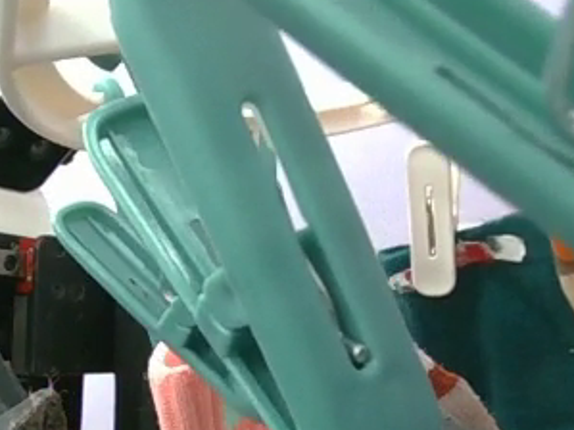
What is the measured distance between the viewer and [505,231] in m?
0.310

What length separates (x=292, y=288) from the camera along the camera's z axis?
0.296 feet

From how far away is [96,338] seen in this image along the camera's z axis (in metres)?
0.311

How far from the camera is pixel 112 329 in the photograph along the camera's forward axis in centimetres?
31.7

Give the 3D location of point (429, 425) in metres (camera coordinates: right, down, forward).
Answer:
(0.016, 0.024, 0.093)

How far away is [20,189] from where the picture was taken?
0.305 meters

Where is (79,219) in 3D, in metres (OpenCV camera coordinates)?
(-0.040, 0.001, 0.158)

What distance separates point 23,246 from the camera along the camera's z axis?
0.970ft

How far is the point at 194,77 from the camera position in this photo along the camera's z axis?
0.097 m

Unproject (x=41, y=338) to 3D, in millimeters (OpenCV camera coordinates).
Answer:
(-88, 44, 289)

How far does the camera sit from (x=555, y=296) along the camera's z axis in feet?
1.013

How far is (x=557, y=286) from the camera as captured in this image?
0.310 m
